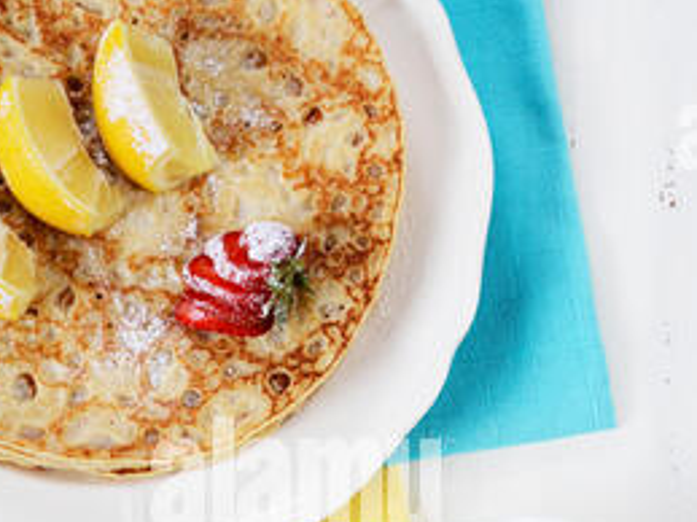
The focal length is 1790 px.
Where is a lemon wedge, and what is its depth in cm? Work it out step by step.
Position in the image: (146, 111)
Endpoints: (111, 22), (176, 184)
Span in the image = √((176 − 111)² + (184 − 22)²) = 175 px
Physical span ≈ 5.7 cm
Depth = focal length × physical span / span in the image = 1790 × 5.7 / 175 = 58.3 cm
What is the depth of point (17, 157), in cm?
58.0
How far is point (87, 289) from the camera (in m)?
0.607
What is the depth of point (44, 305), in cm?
60.5
